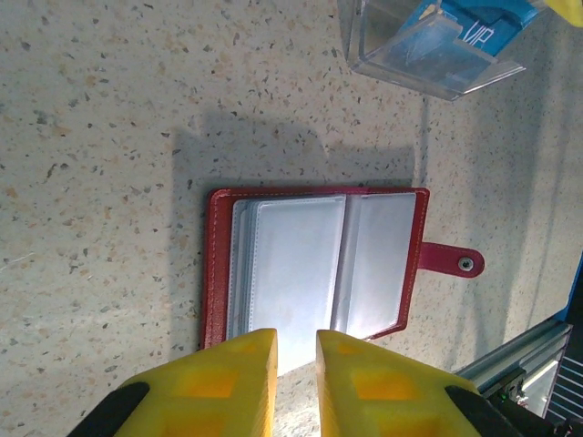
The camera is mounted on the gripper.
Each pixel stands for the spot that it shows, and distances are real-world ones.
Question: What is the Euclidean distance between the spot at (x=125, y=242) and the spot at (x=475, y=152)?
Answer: Approx. 26.5 centimeters.

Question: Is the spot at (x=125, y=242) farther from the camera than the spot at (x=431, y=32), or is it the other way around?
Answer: The spot at (x=431, y=32).

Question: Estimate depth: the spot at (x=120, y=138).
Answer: Approx. 12.7 centimeters.

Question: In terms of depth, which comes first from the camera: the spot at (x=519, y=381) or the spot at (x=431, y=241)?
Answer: The spot at (x=431, y=241).

